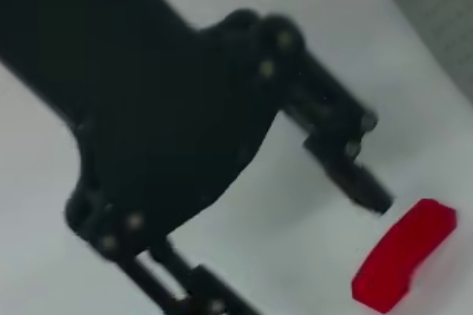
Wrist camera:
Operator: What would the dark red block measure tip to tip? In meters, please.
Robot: 0.049 m
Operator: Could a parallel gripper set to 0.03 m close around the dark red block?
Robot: Yes
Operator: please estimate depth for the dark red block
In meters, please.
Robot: 0.354 m
